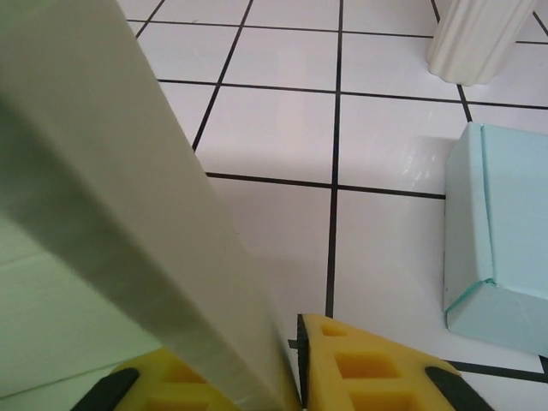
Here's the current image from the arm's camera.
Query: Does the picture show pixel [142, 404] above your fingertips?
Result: No.
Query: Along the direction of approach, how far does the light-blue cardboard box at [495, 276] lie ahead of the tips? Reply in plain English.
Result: The fingertips would draw even with the light-blue cardboard box at [495, 276] after a forward move of 4.2 cm.
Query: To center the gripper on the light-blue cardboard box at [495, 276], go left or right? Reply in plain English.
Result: Horizontally, the light-blue cardboard box at [495, 276] is offset from the gripper to the right.
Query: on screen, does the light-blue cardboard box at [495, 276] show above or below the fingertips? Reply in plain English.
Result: In the camera image, the light-blue cardboard box at [495, 276] is above the fingertips.
